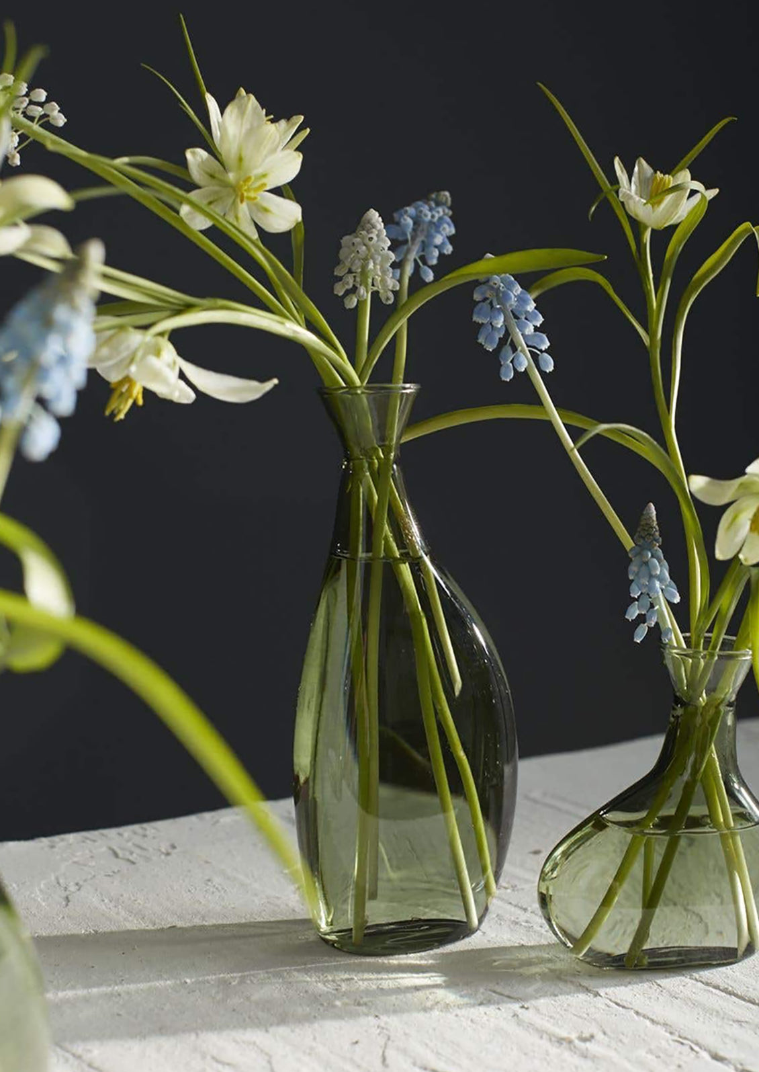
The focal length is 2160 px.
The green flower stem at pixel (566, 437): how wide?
About 0.4cm across.

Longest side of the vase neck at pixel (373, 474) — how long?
6.4cm end to end.

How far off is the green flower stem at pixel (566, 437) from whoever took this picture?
The camera is 82.3cm from the green flower stem at pixel (566, 437).

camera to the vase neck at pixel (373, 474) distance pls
Roughly 82.1cm from the viewpoint.

